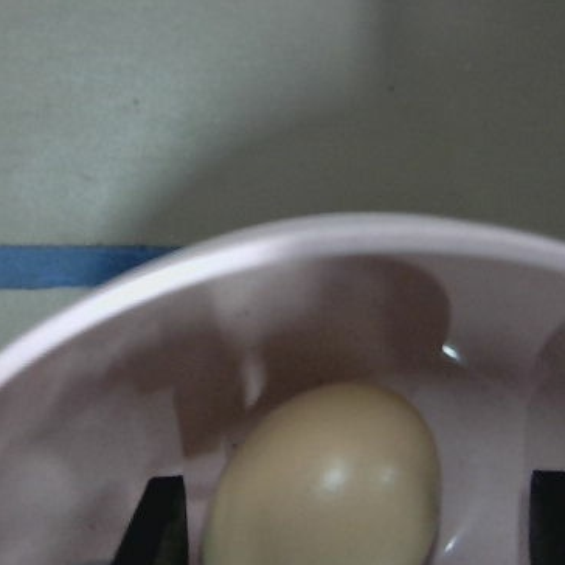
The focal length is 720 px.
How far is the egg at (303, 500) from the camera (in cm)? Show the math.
True span ≈ 4.3 cm
Edges: (213, 500), (438, 500)
Apparent span = 438 - 213 = 225 px
Depth = focal length * true span / apparent span = 720 * 4.3 / 225 = 13.8 cm
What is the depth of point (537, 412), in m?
0.151
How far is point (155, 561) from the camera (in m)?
0.121
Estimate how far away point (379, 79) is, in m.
0.146
